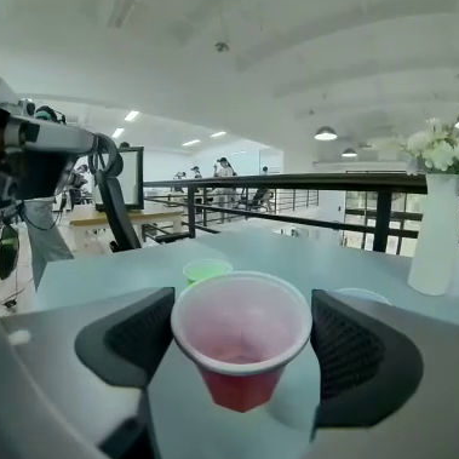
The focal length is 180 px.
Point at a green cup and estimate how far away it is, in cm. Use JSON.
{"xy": [208, 270], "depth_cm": 27.5}
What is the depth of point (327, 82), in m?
3.632
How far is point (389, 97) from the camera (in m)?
3.478
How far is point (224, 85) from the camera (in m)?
3.605
